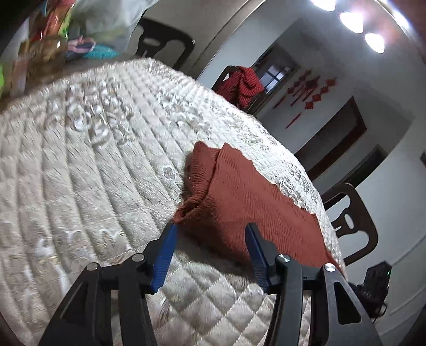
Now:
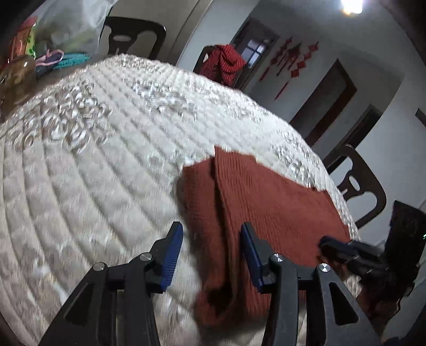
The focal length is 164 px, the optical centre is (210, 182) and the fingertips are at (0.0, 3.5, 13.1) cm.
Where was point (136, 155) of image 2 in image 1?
[152, 163]
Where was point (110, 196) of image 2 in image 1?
[124, 196]
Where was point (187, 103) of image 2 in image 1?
[203, 122]
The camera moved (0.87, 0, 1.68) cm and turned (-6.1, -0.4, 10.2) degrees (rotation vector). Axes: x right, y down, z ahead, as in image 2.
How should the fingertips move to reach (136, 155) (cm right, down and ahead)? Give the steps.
In image 1: (152, 163)
Lens distortion: too large to triangulate
Estimated depth ≈ 15.7 cm
Right of the camera ≈ -7.7 cm
Down from the camera ≈ -2.8 cm
Offset = (right, down, depth) − fingertips = (-7.7, -2.8, 15.7) − (0.0, 3.5, 13.1) = (-7.7, -6.3, 2.6) cm
Between the fingers? no
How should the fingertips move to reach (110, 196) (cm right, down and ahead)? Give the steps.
In image 1: (124, 196)
Lens distortion: too large to triangulate
Estimated depth ≈ 11.6 cm
Right of the camera ≈ -8.2 cm
Down from the camera ≈ 1.1 cm
Offset = (right, down, depth) − fingertips = (-8.2, 1.1, 11.6) − (0.0, 3.5, 13.1) = (-8.2, -2.4, -1.5) cm
Between the fingers? no
